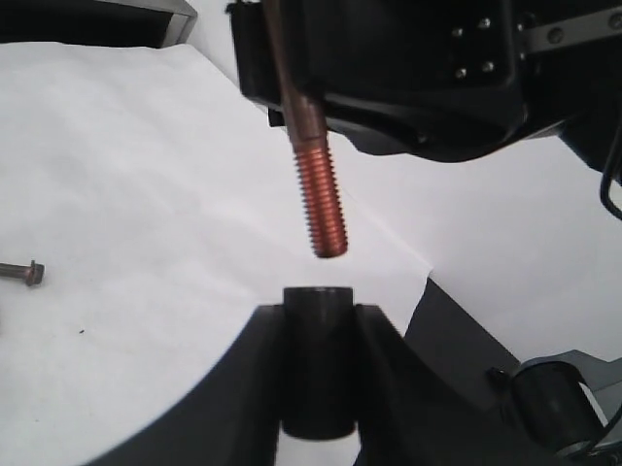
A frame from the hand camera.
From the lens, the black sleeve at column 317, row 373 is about 10.3 cm away.
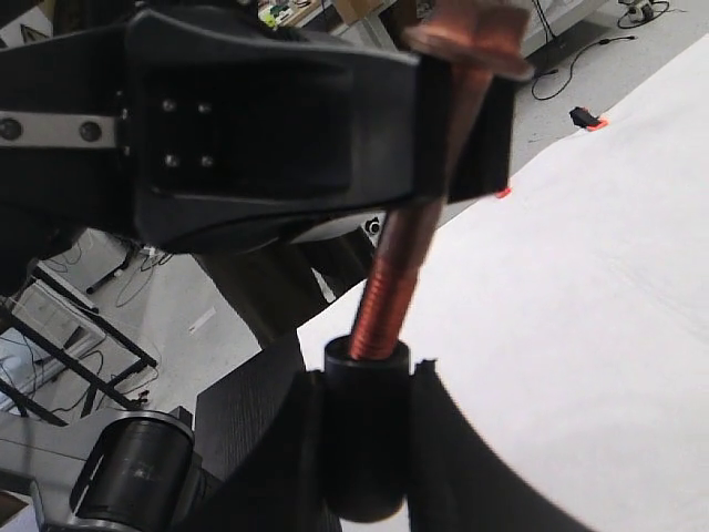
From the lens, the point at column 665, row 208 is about 48.6 cm away.
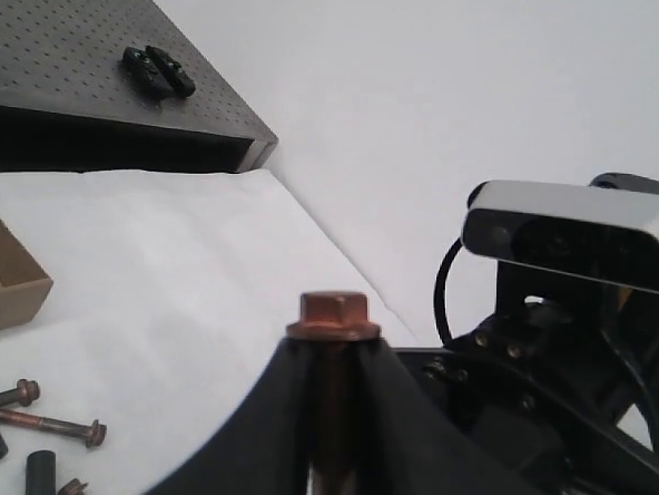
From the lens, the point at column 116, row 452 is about 43.5 cm away.
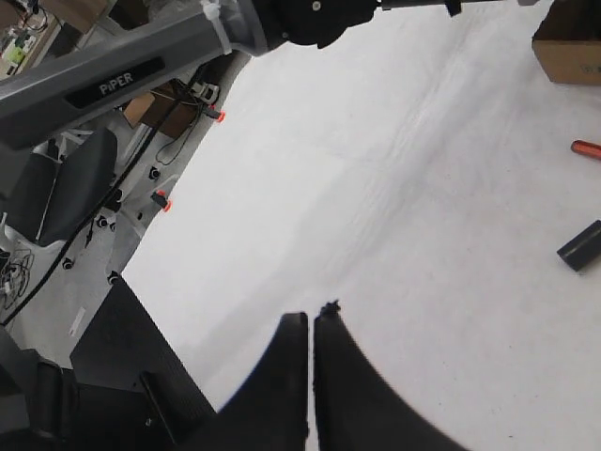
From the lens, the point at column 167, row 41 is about 29.4 cm away.
